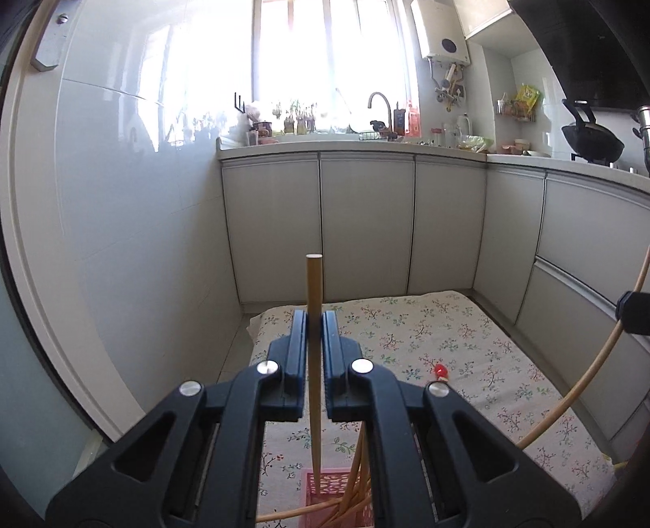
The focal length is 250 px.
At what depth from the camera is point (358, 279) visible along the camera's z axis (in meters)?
1.062

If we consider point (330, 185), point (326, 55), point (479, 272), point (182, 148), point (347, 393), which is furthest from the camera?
point (326, 55)

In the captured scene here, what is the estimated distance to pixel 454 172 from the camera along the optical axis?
91.5 cm

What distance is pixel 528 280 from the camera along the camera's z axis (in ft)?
2.302

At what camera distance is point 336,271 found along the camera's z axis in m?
1.044

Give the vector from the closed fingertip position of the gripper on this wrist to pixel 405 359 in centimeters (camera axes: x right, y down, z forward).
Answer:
(18.1, 17.0, 31.3)

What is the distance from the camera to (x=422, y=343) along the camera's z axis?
47.8 centimetres

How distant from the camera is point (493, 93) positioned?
0.994 m

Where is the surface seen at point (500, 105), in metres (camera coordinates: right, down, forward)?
(1.152, -0.932, 0.998)

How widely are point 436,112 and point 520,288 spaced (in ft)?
3.951

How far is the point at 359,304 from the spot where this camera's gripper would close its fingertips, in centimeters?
52.2

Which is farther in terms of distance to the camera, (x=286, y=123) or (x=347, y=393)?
(x=286, y=123)

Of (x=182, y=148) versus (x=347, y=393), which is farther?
(x=182, y=148)

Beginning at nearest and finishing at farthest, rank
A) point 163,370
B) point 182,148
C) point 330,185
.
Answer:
point 163,370, point 182,148, point 330,185

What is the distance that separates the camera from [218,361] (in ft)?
2.577

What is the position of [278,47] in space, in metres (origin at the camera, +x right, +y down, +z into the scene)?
(-0.226, -1.326, 1.158)

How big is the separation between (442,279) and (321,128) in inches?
41.66

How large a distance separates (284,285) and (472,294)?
0.959 m

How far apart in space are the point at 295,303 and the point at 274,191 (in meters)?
0.484

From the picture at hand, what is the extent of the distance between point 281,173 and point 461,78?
5.014 feet

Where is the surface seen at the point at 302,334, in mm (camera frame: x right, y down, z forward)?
(-5, 33, 102)

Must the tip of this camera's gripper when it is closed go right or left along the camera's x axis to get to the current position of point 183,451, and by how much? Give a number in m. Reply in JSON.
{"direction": "left", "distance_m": 0.033}

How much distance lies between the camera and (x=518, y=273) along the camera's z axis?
29.93 inches

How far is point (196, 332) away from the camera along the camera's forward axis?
65.2cm

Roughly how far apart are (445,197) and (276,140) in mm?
898

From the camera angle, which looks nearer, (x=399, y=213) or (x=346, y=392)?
(x=346, y=392)

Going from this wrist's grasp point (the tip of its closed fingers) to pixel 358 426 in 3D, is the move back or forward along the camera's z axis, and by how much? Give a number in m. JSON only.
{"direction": "forward", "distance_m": 0.178}
